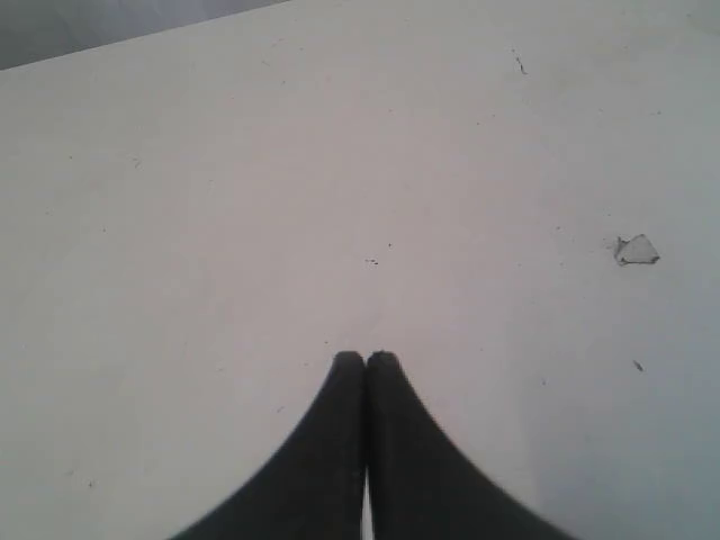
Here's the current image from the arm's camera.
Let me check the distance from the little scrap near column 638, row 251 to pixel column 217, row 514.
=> Close to 26.9 cm.
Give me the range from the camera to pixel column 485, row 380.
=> I'd say 24.7 cm.
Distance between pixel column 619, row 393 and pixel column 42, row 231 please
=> Close to 40.2 cm.
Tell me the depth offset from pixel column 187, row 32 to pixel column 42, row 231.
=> Something like -26.0 cm.
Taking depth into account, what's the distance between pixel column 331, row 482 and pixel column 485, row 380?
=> Looks like 18.8 cm.
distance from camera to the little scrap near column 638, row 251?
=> It's about 28.0 cm away.
